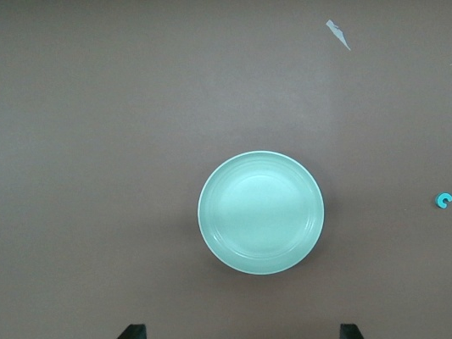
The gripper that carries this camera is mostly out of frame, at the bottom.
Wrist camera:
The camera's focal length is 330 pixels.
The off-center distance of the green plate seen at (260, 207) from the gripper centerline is 0.3 centimetres right.
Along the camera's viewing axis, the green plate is 53.9 centimetres out.
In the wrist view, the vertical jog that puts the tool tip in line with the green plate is 2.9 centimetres up.
